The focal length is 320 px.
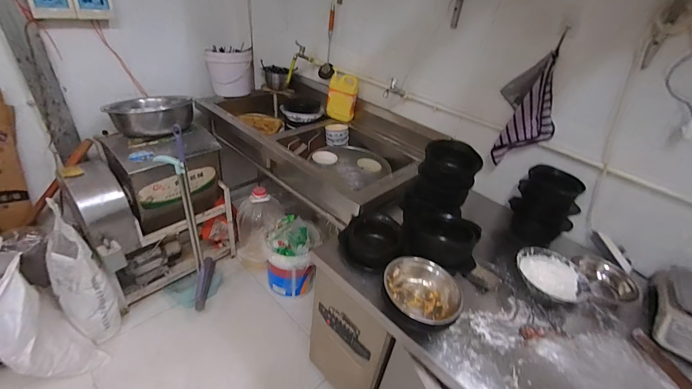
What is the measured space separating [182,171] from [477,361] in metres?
1.171

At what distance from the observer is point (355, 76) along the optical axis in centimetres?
153.7

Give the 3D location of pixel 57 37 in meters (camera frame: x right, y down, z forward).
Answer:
(-1.146, -0.624, 1.270)

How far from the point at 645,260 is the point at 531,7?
0.896 m

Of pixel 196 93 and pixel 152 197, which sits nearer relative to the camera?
pixel 152 197

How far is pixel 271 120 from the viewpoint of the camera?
1.841m

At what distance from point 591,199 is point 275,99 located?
161.7 cm

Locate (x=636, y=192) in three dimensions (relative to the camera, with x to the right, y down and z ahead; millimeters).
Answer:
(923, -7, 1015)

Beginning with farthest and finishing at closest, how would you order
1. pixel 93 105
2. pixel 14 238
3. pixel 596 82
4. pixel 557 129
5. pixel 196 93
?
pixel 196 93, pixel 93 105, pixel 14 238, pixel 557 129, pixel 596 82

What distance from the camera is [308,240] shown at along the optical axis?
169.1cm

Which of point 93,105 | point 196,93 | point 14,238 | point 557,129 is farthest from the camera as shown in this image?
point 196,93

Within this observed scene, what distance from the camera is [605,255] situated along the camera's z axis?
1072mm

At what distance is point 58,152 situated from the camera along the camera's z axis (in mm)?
1431

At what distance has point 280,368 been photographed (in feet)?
4.635

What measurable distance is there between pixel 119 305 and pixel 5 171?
2.357 feet

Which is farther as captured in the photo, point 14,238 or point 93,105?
point 93,105

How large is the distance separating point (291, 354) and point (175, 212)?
0.864 meters

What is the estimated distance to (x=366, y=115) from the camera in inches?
63.86

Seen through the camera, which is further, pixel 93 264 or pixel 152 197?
pixel 152 197

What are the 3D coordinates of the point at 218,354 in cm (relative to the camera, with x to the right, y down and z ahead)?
(-56.7, 71.3, 142.2)

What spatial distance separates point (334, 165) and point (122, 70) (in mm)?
1119

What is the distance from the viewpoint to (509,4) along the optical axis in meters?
1.058

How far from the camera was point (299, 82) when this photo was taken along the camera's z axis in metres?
1.862
